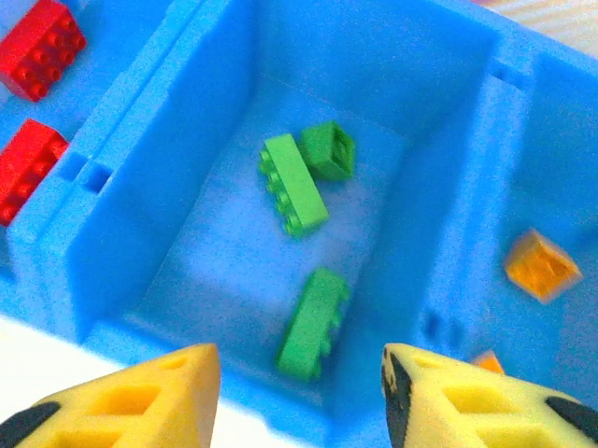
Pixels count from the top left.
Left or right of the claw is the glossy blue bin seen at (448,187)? Right
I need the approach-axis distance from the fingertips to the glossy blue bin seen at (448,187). ~9.4 centimeters
